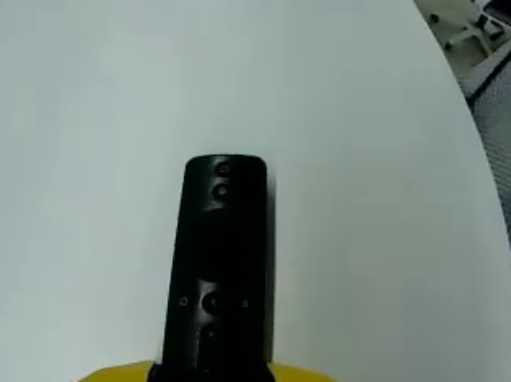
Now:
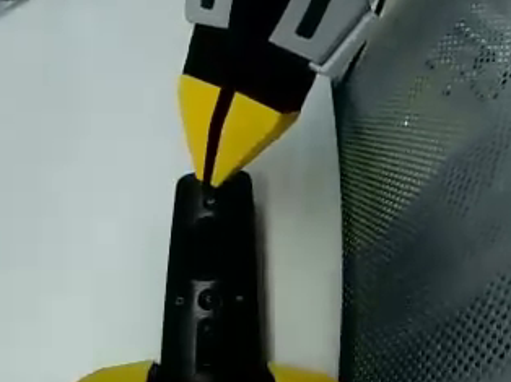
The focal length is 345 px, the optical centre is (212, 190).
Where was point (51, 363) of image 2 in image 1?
out of view
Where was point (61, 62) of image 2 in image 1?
[152, 38]
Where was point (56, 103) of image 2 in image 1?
[179, 99]
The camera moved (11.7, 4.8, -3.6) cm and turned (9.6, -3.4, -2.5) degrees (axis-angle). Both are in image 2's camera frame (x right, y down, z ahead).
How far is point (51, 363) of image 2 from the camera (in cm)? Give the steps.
Match in image 1: out of view, so can't triangulate
Depth ≈ 12.9 cm
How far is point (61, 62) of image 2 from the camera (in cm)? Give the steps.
Match in image 1: (152, 38)
Lens distortion: too large to triangulate
Depth ≈ 28.4 cm
